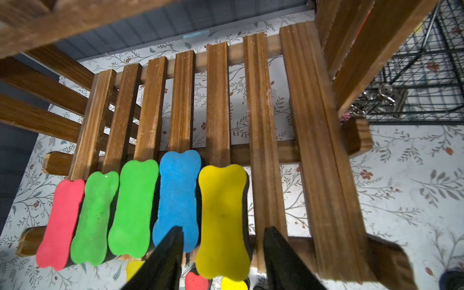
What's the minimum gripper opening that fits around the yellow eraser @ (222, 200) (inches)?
1.3 in
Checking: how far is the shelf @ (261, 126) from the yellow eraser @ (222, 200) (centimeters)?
7.1 cm
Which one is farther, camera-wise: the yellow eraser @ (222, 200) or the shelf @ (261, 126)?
the shelf
